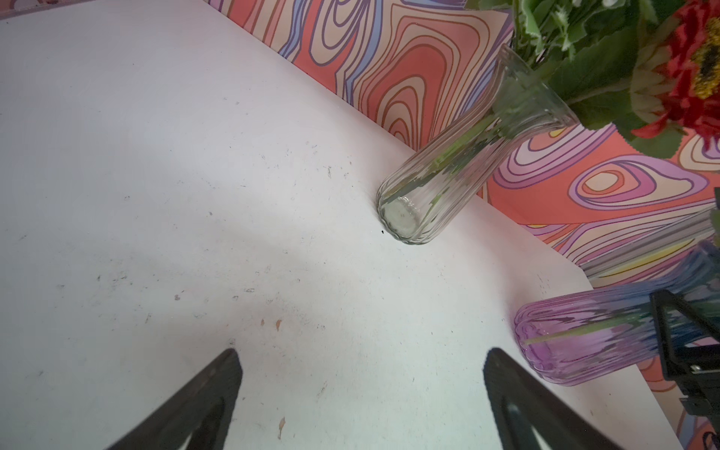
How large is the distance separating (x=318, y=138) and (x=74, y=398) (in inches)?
12.78

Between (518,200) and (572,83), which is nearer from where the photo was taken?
(572,83)

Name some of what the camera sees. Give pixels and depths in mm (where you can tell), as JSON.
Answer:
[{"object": "purple vase", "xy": [576, 338], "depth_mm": 318}, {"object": "clear glass vase", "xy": [440, 186]}]

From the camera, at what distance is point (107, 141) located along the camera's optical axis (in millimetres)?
208

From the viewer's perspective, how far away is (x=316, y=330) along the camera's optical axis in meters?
0.217

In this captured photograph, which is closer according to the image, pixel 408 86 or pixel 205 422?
pixel 205 422

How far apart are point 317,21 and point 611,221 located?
32.76 inches

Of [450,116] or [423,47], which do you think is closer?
[423,47]

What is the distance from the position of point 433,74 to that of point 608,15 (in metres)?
0.351

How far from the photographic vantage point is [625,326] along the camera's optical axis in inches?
11.28

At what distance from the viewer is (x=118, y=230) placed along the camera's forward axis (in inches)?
7.05

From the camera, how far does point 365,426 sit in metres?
0.198

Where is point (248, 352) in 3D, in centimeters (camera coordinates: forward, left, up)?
(18.2, 8.2, -8.9)

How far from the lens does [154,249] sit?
185 mm

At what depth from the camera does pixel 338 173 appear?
0.352 m

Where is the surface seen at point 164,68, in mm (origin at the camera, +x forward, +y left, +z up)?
(282, 222, 160)

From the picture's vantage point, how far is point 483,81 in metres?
0.483

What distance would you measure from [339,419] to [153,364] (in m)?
0.130
